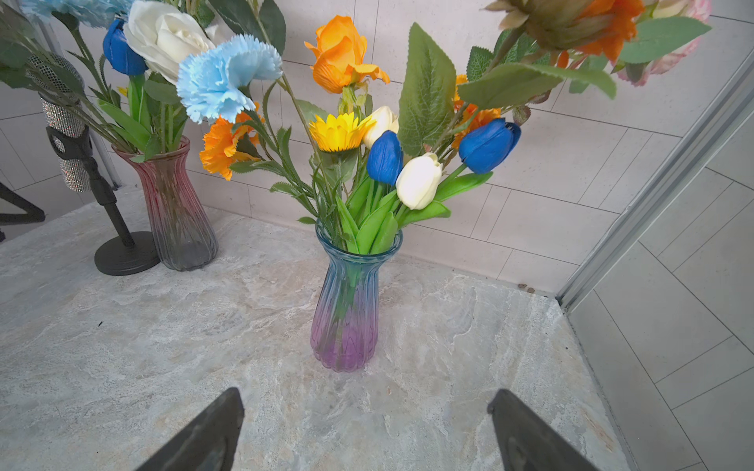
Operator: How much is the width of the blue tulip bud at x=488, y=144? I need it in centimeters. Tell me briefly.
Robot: Around 3.0 cm across.
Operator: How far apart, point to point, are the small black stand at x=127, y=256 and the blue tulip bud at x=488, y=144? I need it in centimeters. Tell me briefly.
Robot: Approximately 63.1 cm.
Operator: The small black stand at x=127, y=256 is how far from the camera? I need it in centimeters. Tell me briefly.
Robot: 50.1 cm or so.
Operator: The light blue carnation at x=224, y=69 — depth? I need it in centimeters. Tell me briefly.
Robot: It's 16.9 cm away.
